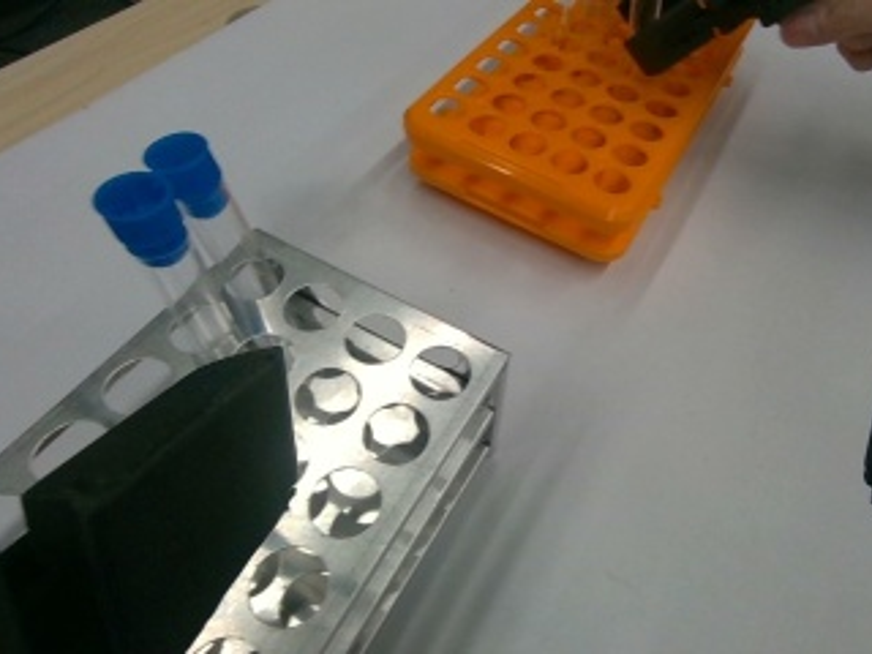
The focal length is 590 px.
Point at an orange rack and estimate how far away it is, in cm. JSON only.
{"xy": [551, 134], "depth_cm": 28.7}
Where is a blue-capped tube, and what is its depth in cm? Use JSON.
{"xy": [134, 203], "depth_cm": 14.0}
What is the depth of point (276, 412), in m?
0.081
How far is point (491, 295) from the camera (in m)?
0.290
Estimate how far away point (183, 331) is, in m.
0.179
